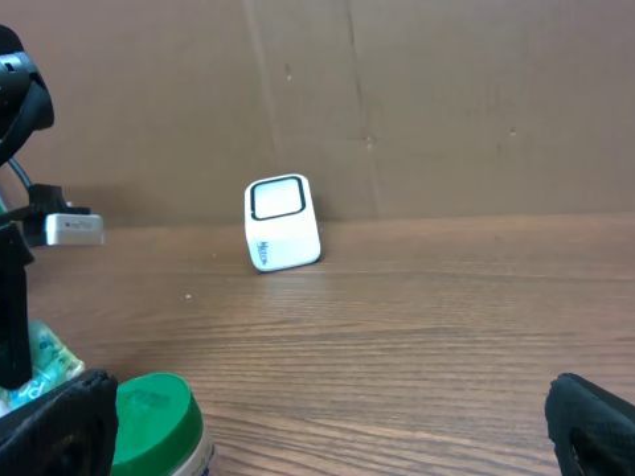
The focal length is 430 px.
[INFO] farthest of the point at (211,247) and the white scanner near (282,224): the point at (211,247)
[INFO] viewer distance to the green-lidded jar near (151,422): 243 mm
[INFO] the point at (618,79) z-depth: 469 mm
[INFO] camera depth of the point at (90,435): 88 mm
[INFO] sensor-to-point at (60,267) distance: 707 mm
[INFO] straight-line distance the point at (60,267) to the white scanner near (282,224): 409 mm
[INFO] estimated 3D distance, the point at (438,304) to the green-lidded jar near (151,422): 286 mm
